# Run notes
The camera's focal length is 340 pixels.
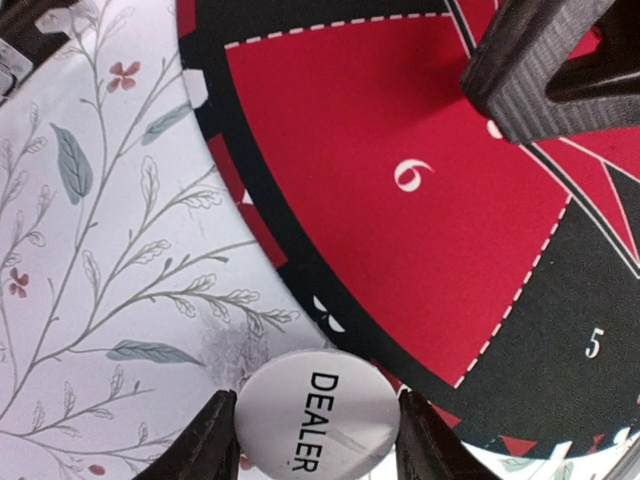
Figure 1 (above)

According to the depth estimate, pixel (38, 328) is 9.5 cm from the camera.
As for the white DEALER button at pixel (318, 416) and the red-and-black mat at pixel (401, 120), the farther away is the red-and-black mat.
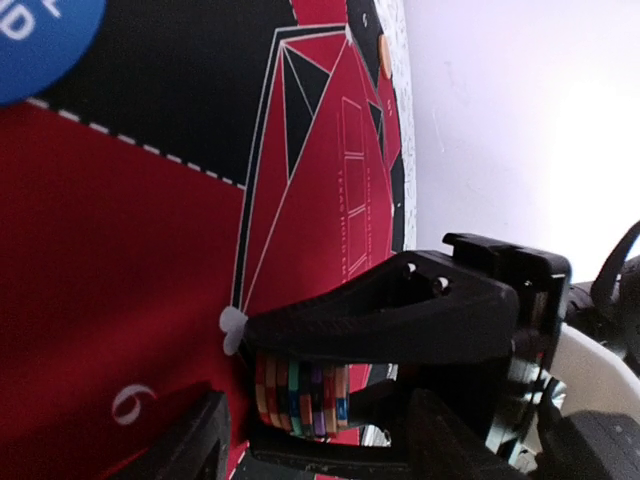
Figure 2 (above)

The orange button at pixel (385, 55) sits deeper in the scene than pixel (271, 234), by 19.4 cm.
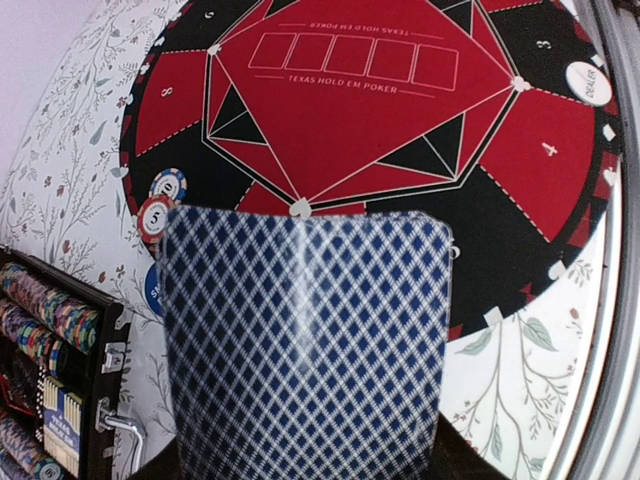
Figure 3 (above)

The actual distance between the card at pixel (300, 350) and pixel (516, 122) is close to 25.0 cm.
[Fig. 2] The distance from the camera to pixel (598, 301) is 13.0 cm.
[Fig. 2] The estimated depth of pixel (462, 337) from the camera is 8.5 cm.
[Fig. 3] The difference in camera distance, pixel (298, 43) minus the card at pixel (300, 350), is 22.0 cm.
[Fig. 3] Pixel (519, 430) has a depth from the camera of 17.9 cm.
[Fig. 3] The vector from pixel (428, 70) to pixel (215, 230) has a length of 25.4 cm.
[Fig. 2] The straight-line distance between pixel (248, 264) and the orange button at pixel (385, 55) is 30.2 cm.
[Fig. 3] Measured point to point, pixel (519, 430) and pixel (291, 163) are 25.8 cm apart.
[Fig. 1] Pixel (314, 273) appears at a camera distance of 10.2 cm.
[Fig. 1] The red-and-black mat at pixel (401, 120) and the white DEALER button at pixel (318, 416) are 9.4 cm apart.
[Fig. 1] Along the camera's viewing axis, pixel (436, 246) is 10.6 cm out.
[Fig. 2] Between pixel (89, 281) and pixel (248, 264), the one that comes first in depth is pixel (89, 281).
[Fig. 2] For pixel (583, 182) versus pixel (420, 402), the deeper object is pixel (583, 182).
